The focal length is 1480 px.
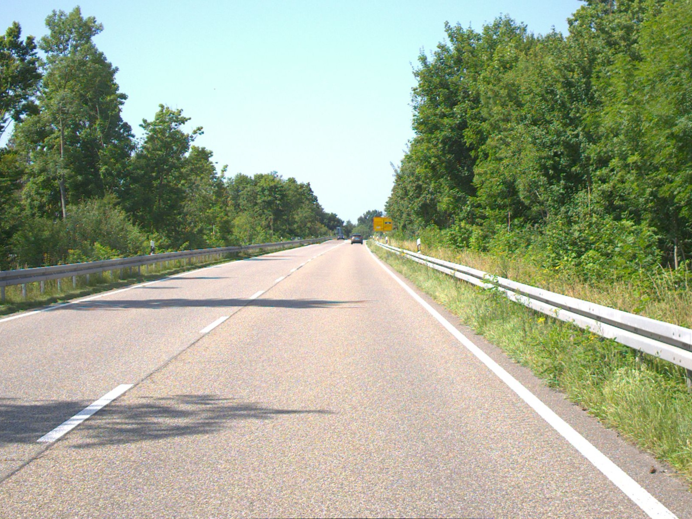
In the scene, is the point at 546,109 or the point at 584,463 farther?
the point at 546,109

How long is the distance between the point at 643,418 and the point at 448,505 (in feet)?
9.18

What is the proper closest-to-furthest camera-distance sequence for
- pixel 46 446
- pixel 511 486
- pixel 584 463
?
pixel 511 486
pixel 584 463
pixel 46 446

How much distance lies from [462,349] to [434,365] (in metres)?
2.24

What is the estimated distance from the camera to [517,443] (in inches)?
423

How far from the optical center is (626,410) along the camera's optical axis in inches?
432

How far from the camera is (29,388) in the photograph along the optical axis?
14.6 metres

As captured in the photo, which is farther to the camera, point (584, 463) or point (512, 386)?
point (512, 386)

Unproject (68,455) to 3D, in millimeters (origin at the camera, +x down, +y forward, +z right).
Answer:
(1318, 10072, -1880)

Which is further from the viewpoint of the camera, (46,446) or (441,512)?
(46,446)

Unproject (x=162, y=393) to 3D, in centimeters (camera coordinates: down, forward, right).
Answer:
(125, 1396, -172)

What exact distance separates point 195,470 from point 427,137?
7106 centimetres

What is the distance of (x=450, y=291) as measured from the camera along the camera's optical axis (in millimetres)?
32840

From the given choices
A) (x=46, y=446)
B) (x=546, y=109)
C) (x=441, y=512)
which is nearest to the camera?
(x=441, y=512)

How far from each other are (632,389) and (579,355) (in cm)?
231

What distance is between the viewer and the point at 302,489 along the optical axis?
29.0ft

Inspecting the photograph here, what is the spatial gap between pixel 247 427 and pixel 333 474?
237 cm

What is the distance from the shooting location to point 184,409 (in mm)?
12638

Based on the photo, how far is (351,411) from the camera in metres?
12.6

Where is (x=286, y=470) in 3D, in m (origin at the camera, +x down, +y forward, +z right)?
(1.35, 9.59, -0.38)

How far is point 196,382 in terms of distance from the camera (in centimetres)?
1492

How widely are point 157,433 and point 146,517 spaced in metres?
3.27

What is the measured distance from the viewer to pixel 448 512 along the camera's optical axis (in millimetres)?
8025
